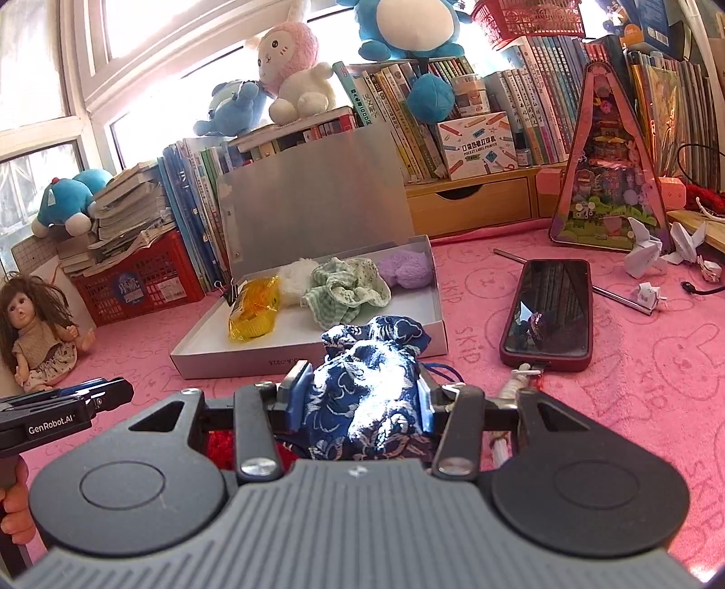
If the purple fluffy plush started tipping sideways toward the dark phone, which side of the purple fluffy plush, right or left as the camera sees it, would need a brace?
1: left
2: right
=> 2
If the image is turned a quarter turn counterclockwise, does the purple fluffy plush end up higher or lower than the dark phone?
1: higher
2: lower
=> 2
